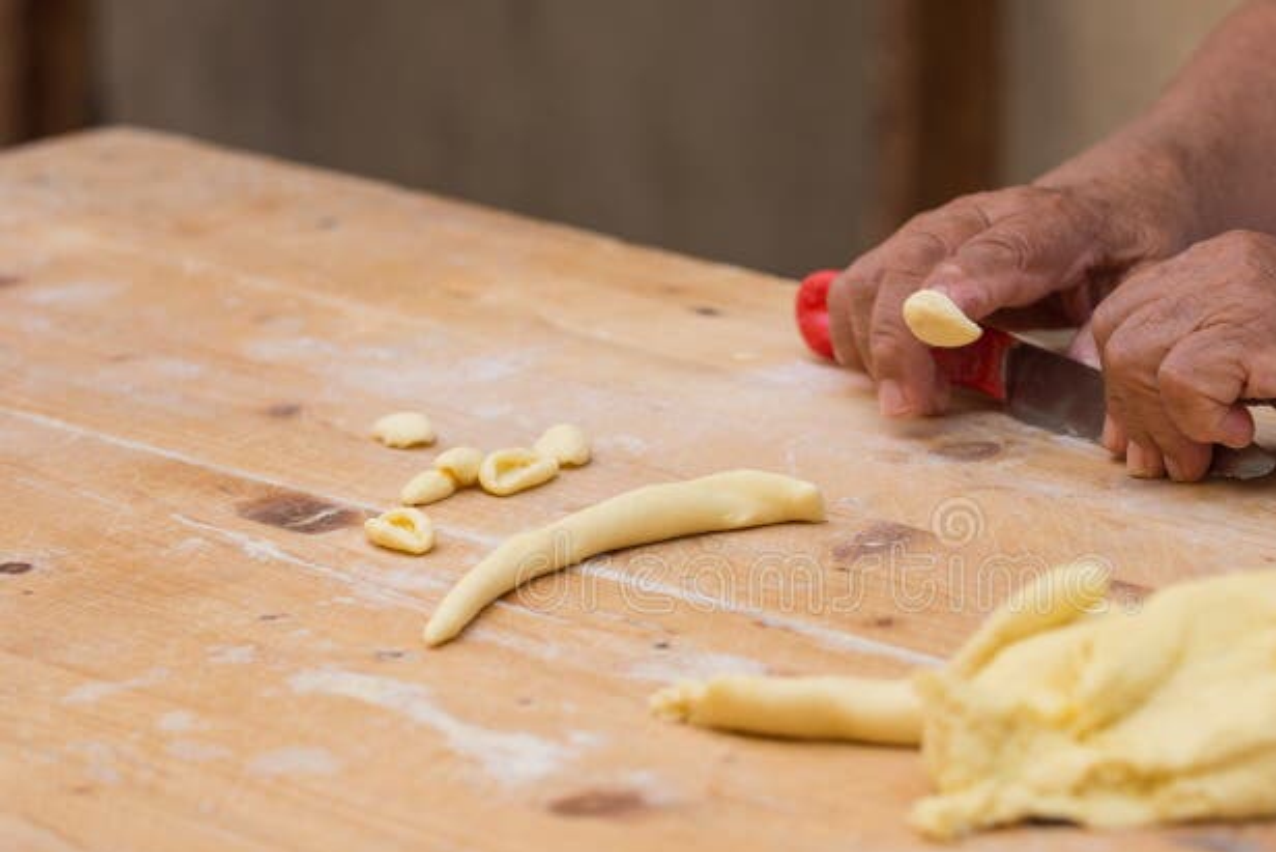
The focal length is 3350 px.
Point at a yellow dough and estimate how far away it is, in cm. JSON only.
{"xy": [1194, 691], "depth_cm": 99.2}
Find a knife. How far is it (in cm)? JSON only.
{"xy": [1013, 378], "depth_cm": 129.4}
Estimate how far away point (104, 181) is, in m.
1.636
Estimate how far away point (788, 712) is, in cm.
101.7
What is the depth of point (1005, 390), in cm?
129.7
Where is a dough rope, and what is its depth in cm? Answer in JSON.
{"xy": [624, 531], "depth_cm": 115.4}
